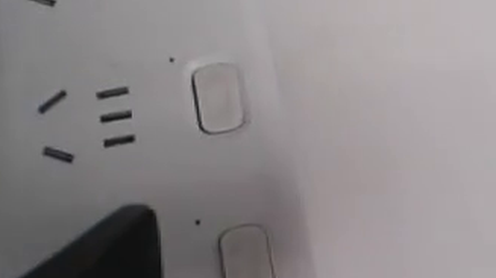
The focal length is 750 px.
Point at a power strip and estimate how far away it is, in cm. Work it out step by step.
Position in the image: (131, 72)
Edge pixels: (3, 222), (289, 163)
Size in pixels = sqrt((289 - 3)^2 + (222 - 163)^2) = 292 px
True size ≈ 6.7 cm
Distance = focal length * true size / size in pixels = 750 * 6.7 / 292 = 17.2 cm
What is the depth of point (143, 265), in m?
0.098
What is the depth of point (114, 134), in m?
0.181
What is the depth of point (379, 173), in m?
0.210
